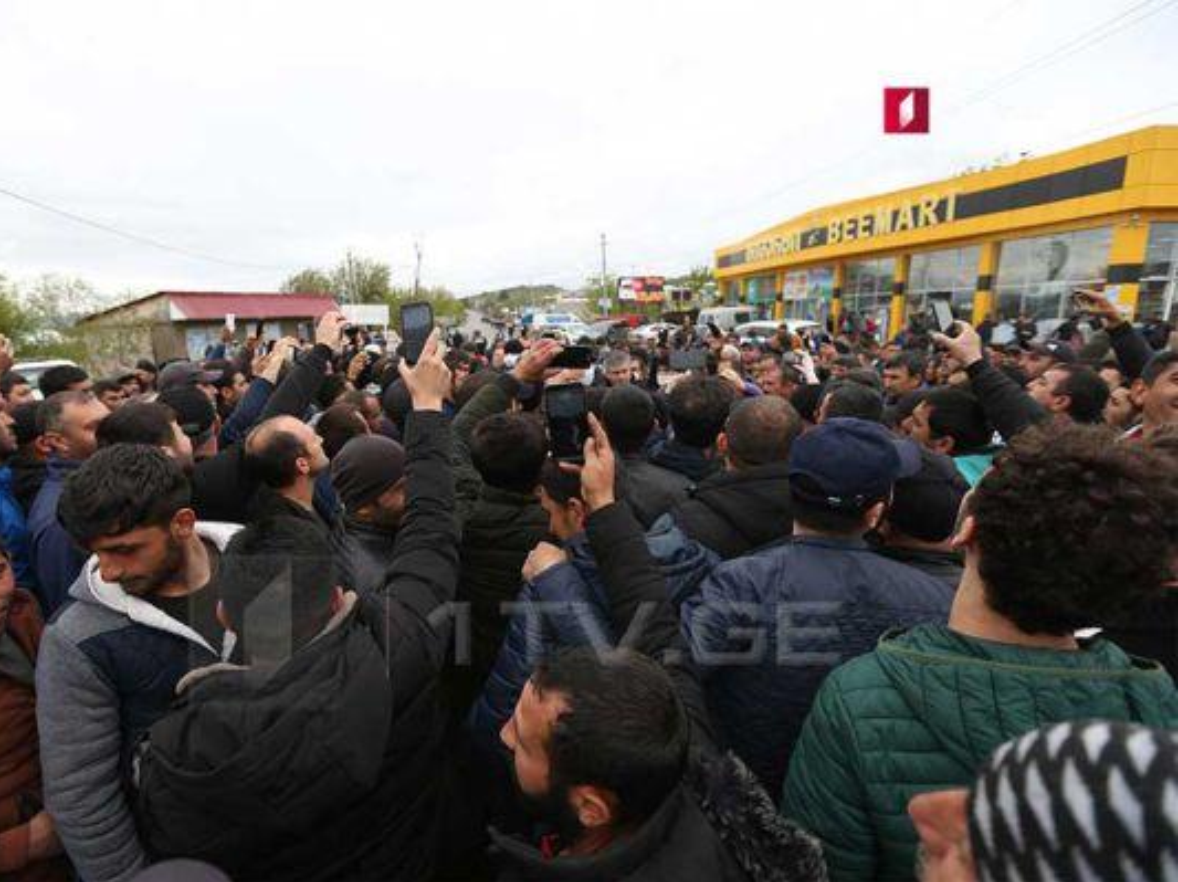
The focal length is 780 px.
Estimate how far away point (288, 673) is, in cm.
114.8
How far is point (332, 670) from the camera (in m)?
1.166
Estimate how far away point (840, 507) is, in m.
1.442
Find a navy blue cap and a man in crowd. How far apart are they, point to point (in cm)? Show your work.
Navy blue cap: pixel (849, 463), depth: about 144.5 cm
Man in crowd: pixel (805, 595), depth: about 142.9 cm
Difference across the image: about 25.8 cm
Depth difference = 144.5 - 142.9 = 1.6 cm
Distance = sqrt(difference across the image^2 + depth difference^2) = sqrt(25.8^2 + 1.6^2) = 25.8 cm
